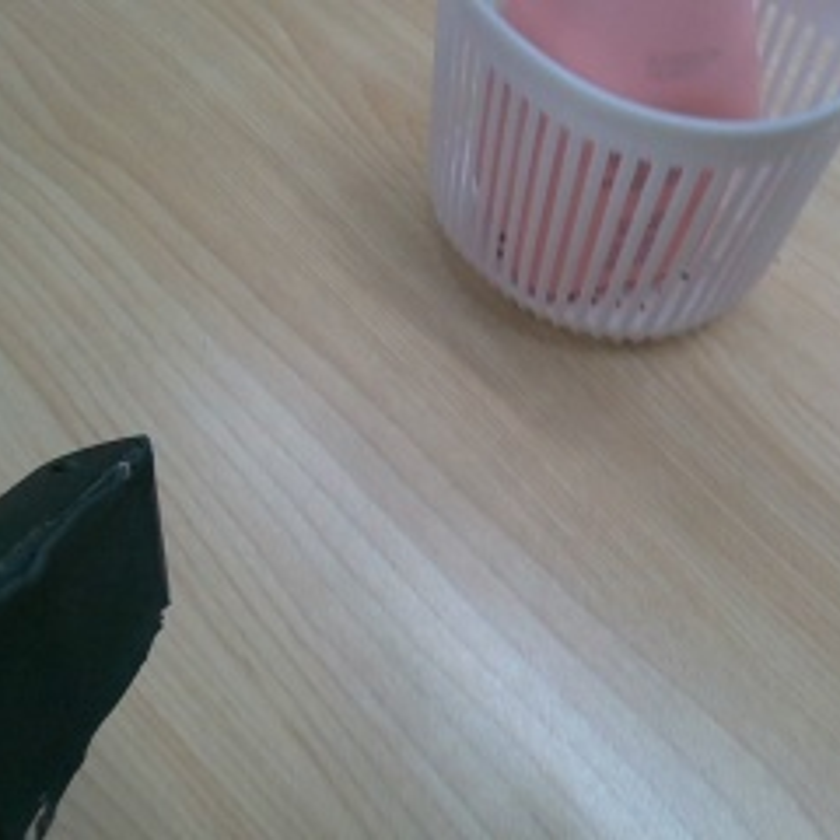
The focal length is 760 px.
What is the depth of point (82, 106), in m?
0.311
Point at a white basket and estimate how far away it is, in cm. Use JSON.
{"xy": [572, 166], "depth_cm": 19.1}
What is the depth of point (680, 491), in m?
0.223
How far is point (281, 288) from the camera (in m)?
0.260
